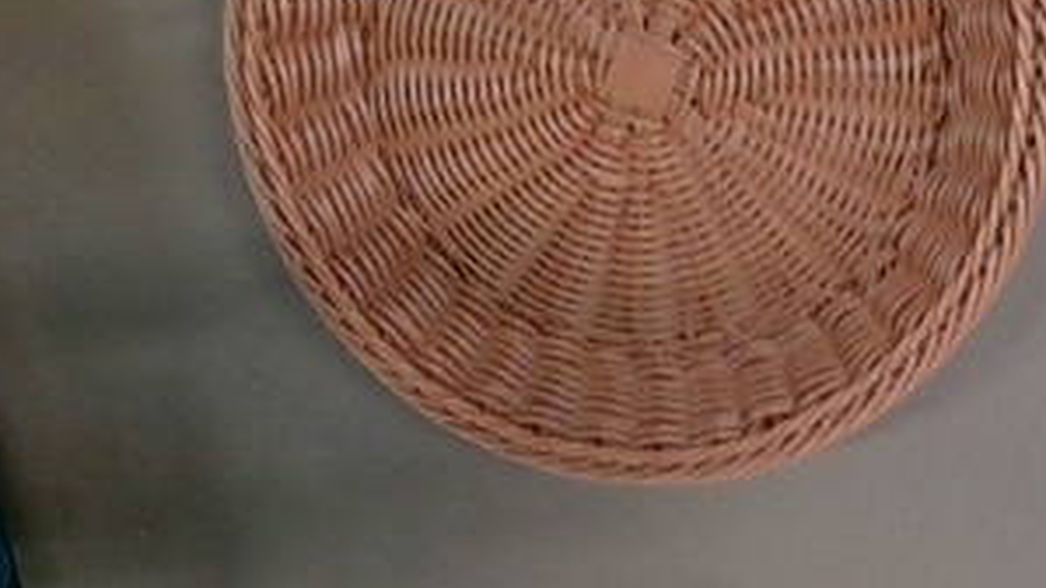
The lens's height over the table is 0.526 meters.
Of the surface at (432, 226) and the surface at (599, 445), the surface at (432, 226) is lower.
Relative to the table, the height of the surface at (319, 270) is 0.053 meters.
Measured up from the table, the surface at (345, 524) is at 0.000 meters.
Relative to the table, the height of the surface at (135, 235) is 0.000 meters.
